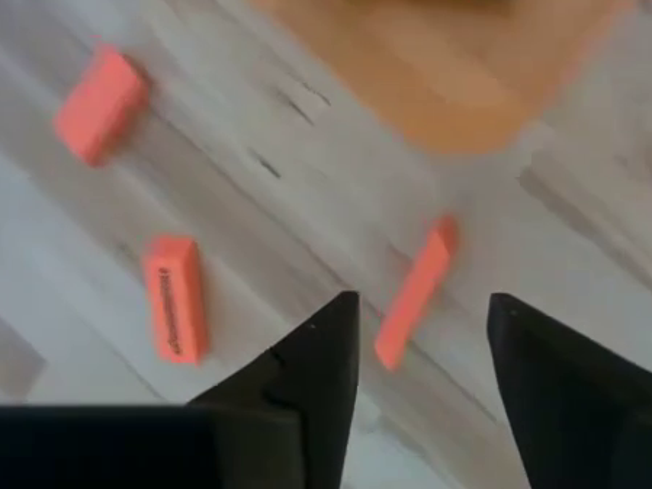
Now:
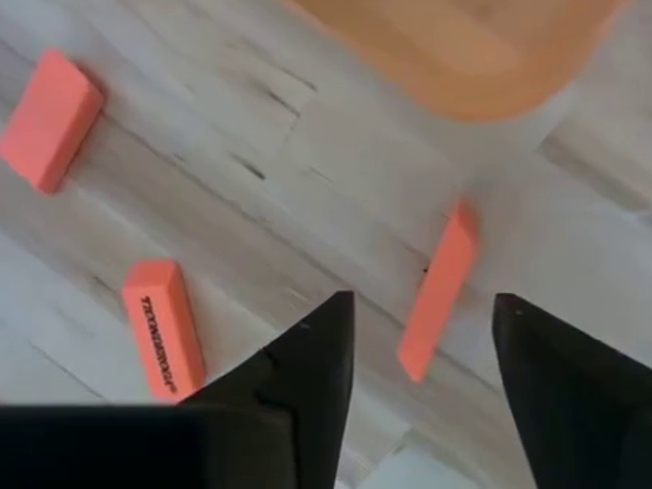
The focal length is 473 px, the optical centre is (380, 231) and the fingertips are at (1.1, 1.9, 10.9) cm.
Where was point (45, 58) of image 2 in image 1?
[101, 50]
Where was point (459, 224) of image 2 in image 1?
[439, 236]
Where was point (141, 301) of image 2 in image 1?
[159, 271]
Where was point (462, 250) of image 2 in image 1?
[440, 258]
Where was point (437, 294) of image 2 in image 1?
[414, 295]
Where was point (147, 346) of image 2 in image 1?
[159, 311]
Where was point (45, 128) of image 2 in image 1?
[95, 110]
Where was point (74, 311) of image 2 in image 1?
[100, 273]
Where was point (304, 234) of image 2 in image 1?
[307, 229]
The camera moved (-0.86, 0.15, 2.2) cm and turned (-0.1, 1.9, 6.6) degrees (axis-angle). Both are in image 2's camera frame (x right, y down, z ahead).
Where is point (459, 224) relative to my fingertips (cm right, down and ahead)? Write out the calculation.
Match in image 1: (439, 236)
Lens distortion: small
With the camera's turn undone = (439, 236) rotated by (0.1, -1.9, -6.6) degrees = (423, 229)
Parallax in x = 423 - 459 = -36 px
Pixels from centre = 423 - 380 = 43 px
Depth = (focal length * move right - pixels from centre * move ahead) / parallax = (473 * (-0.86) - 43 * 2.2) / (-36) = (-406.78 - 94.6) / (-36) = -501.38 / (-36) = 13.9 cm
Right of the camera = (x - centre x) * depth / focal length = (459 - 380) * 13.9 / 473 = 2.3 cm
Down from the camera = (y - centre y) * depth / focal length = (224 - 231) * 13.9 / 473 = -0.2 cm
Offset = (right, down, depth) - fingertips = (2.3, -0.2, 13.9) - (1.1, 1.9, 10.9) = (1.2, -2.1, 3.0) cm
Is that point where the fingertips would close? no
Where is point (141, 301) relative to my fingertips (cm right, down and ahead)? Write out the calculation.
Match in image 1: (159, 271)
Lens distortion: small
With the camera's turn undone = (159, 271) rotated by (0.1, -1.9, -6.6) degrees = (146, 297)
Parallax in x = 146 - 141 = 5 px, too small to triangulate
Depth ~ 18.2 cm
Right of the camera = (x - centre x) * depth / focal length = (141 - 380) * 18.2 / 473 = -9.2 cm
Down from the camera = (y - centre y) * depth / focal length = (301 - 231) * 18.2 / 473 = 2.7 cm
Offset = (right, down, depth) - fingertips = (-9.2, 2.7, 18.2) - (1.1, 1.9, 10.9) = (-10.3, 0.8, 7.3) cm
Is that point where the fingertips would close? no
